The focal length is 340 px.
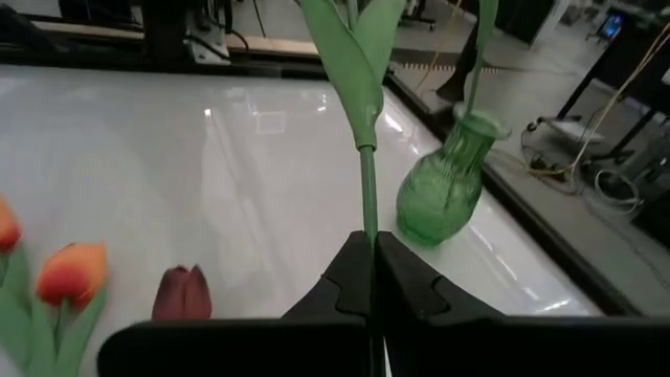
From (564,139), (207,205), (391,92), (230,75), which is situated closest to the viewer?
(207,205)

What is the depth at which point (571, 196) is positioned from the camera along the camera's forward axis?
227.6cm

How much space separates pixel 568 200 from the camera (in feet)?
7.327

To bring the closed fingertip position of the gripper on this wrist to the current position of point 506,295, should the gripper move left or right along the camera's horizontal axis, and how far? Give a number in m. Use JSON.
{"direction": "right", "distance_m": 0.149}

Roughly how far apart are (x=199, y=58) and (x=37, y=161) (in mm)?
262

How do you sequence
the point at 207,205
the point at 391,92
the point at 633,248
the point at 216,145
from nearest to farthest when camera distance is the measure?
1. the point at 207,205
2. the point at 216,145
3. the point at 391,92
4. the point at 633,248

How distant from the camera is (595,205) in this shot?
225.7 cm

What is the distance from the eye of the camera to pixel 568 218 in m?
2.072

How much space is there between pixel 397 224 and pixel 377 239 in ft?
0.878

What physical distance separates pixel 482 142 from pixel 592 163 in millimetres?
2973

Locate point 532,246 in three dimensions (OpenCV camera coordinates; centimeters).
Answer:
(22.2, 6.5, 38.8)

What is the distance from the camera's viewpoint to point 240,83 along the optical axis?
511mm

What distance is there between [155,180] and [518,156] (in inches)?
106.00

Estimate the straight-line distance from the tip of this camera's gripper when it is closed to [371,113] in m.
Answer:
0.048

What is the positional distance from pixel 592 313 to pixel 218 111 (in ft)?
1.577

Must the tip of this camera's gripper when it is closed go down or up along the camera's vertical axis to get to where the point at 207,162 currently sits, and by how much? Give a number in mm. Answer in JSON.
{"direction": "up", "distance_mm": 48}

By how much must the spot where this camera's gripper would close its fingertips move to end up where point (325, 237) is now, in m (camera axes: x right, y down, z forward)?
(-0.025, 0.026, 0.216)

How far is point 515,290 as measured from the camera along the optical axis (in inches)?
13.08

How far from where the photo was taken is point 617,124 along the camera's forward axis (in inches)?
121.47

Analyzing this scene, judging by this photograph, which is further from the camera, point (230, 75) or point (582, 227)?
point (582, 227)

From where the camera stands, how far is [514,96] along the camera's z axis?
348.0cm

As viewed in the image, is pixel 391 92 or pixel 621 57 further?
pixel 621 57

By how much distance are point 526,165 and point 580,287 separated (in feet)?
7.794

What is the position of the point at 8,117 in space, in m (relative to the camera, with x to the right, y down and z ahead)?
(-0.338, -0.074, 0.341)

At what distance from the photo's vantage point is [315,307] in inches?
2.38

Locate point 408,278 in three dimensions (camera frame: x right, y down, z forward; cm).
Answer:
(1.5, 1.9, 7.3)

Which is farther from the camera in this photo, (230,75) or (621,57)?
(621,57)
